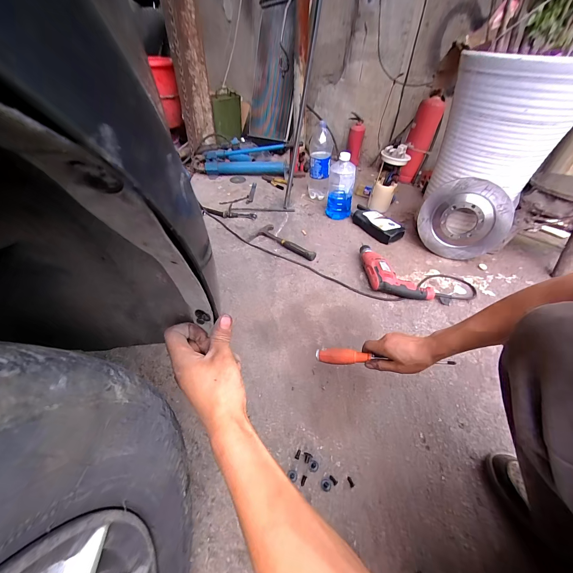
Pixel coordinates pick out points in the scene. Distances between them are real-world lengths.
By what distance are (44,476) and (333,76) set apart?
2.025 metres

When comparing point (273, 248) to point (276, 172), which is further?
point (276, 172)

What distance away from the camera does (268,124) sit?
2.152 metres

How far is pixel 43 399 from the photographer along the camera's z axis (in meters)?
0.130

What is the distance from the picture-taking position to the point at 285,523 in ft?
0.644

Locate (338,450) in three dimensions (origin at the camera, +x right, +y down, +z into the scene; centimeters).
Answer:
(10.2, 31.9, 52.0)

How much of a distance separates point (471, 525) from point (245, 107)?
8.250ft

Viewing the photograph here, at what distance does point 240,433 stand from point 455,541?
450mm

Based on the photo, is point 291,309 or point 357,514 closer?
point 357,514

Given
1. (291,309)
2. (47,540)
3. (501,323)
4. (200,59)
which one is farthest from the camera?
(200,59)

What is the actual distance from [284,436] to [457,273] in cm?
83.0

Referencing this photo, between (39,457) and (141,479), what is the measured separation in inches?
5.09

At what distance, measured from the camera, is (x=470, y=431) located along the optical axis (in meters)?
0.547

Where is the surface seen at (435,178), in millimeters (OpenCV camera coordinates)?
(585, -425, 1046)

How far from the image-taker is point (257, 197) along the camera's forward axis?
1.349m

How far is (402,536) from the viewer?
42.9 cm

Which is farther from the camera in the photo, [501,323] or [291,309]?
[291,309]

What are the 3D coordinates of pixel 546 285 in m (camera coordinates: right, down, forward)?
(0.368, -0.001, 0.377)

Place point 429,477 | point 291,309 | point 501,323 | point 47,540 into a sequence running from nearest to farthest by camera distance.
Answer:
point 47,540 < point 501,323 < point 429,477 < point 291,309

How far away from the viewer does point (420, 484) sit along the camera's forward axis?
1.583 ft

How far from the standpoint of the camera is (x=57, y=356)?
0.156 metres

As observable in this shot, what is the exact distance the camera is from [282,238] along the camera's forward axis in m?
1.102

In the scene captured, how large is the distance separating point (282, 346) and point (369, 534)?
0.392 metres
